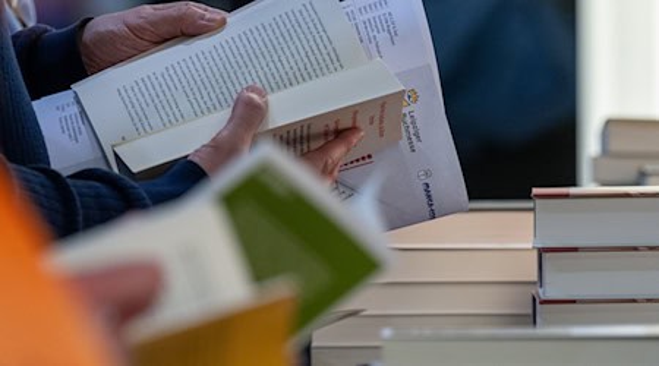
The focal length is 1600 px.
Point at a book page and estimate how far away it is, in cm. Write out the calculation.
Position in the image: (296, 119)
Edge pixels: (114, 151), (401, 98)
Size in pixels = √((401 − 114)² + (151 − 98)²) = 292 px
Physical size ≈ 20.5 cm
Distance = focal length × physical size ÷ size in pixels = 1600 × 20.5 ÷ 292 = 112.3 cm
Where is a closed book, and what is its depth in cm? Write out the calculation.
Position in the image: (378, 322)
Edge pixels: (314, 334), (530, 316)
Size in pixels = √((530 − 314)² + (334 − 316)²) = 217 px
Physical size ≈ 18.0 cm
Distance = focal length × physical size ÷ size in pixels = 1600 × 18.0 ÷ 217 = 132.7 cm
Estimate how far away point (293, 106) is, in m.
1.12
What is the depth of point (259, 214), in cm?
63.2
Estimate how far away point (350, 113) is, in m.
1.12
